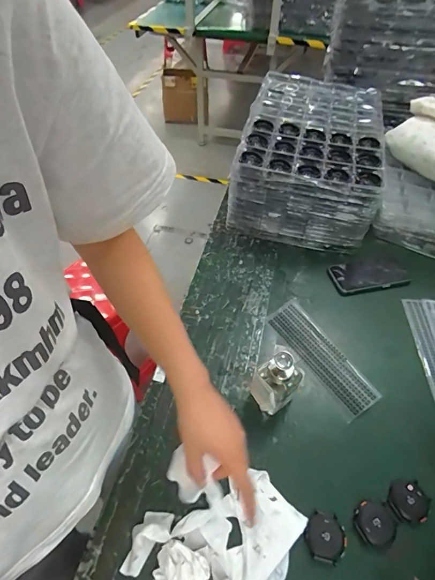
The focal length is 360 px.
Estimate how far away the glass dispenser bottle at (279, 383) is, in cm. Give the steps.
Edge pixels: (252, 397), (295, 360)
Physical size ≈ 8.4 cm
Size in pixels = sqrt((295 - 252)^2 + (397 - 360)^2) = 57 px
Depth = focal length * physical size / size in pixels = 360 * 8.4 / 57 = 53.1 cm
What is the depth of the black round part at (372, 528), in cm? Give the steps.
Edge pixels: (375, 500), (375, 548)
Physical size ≈ 6.2 cm
Size in pixels = 548 - 500 = 48 px
Depth = focal length * physical size / size in pixels = 360 * 6.2 / 48 = 46.5 cm
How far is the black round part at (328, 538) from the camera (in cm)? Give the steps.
Edge pixels: (326, 512), (327, 564)
Physical size ≈ 6.5 cm
Size in pixels = sqrt((327 - 326)^2 + (564 - 512)^2) = 52 px
Depth = focal length * physical size / size in pixels = 360 * 6.5 / 52 = 45.0 cm
